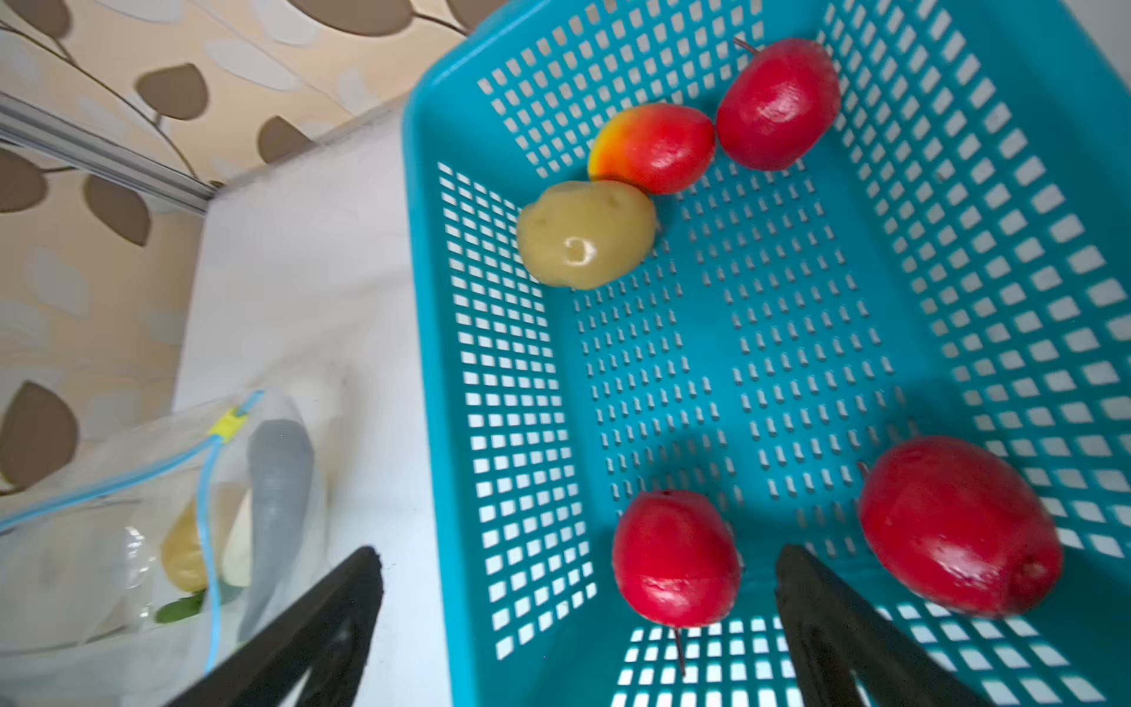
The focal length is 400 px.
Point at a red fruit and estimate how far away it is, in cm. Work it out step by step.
Location: (673, 566)
Edges: (631, 606), (729, 533)
Span in the image = sqrt((729 - 631)^2 + (606 - 533)^2) = 122 px
Real span ≈ 5.6 cm
Depth = focal length * real span / span in the image = 400 * 5.6 / 122 = 18.4 cm
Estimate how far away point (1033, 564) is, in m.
0.14
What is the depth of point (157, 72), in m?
0.42
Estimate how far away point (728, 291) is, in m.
0.25
